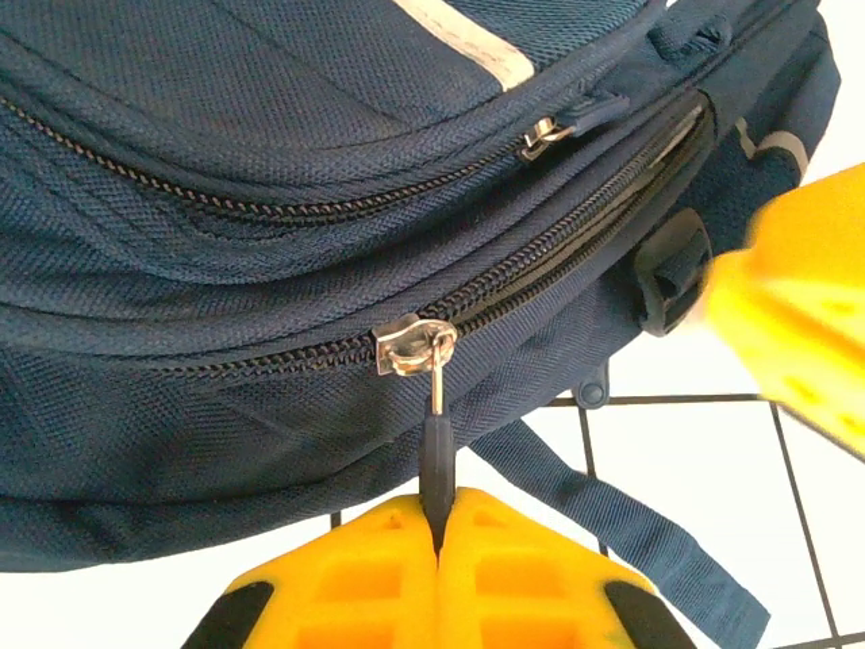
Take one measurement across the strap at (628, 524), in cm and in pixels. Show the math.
Real size ≈ 2.1 cm
Opposite edges: (610, 548), (644, 506)
Size in the image = √((644 − 610)² + (548 − 506)²) = 54 px
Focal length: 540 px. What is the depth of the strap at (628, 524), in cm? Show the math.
Depth = focal length × real size ÷ size in the image = 540 × 2.1 ÷ 54 = 21.0 cm
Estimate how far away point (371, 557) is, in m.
0.071
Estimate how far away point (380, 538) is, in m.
0.075
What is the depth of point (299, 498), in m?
0.139
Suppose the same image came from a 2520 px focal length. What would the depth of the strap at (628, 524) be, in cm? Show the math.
Depth = focal length × real size ÷ size in the image = 2520 × 2.1 ÷ 54 = 98.0 cm
